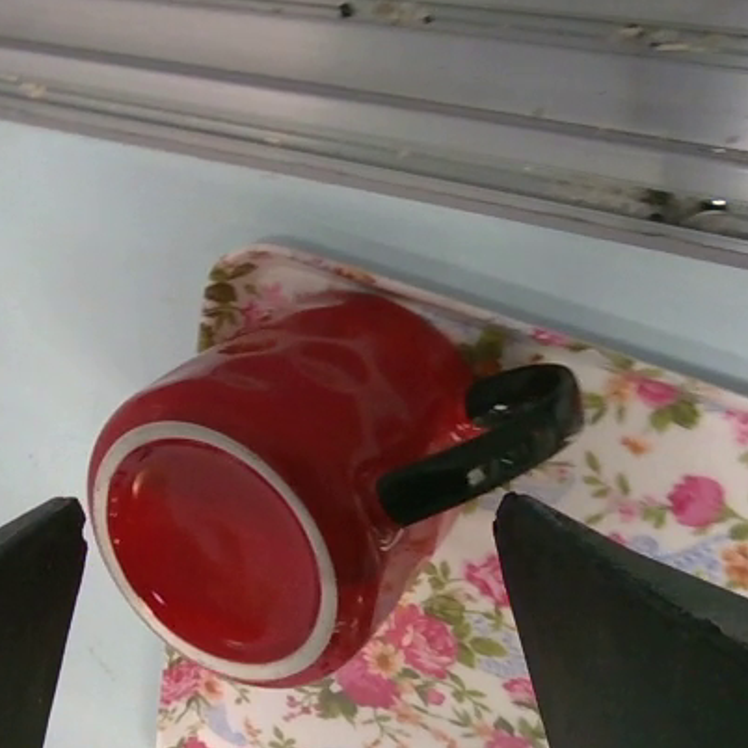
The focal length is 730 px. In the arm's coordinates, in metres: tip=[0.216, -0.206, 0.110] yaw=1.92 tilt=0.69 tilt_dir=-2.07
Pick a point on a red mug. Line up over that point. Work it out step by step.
Red mug: at (272, 490)
Going straight down, the gripper lands at: (289, 503)
Offset right in the image ~ -0.003 m
Offset up in the image ~ 0.002 m
Image right, in the arm's axes = (cos(yaw), sin(yaw)) = (cos(1.92), sin(1.92)) = (-0.342, 0.940)
Image up, in the arm's axes = (-sin(yaw), cos(yaw)) = (-0.940, -0.342)
Move = offset right * image right + offset up * image up = -0.003 * (-0.342, 0.940) + 0.002 * (-0.940, -0.342) = (-0.001, -0.004) m
New position = tip + move = (0.216, -0.206) + (-0.001, -0.004) = (0.215, -0.210) m
Length of the move = sqrt((-0.001)**2 + (-0.004)**2) = 0.004 m
Lined up already (within 0.02 m)? 0.004 < 0.02, so yes
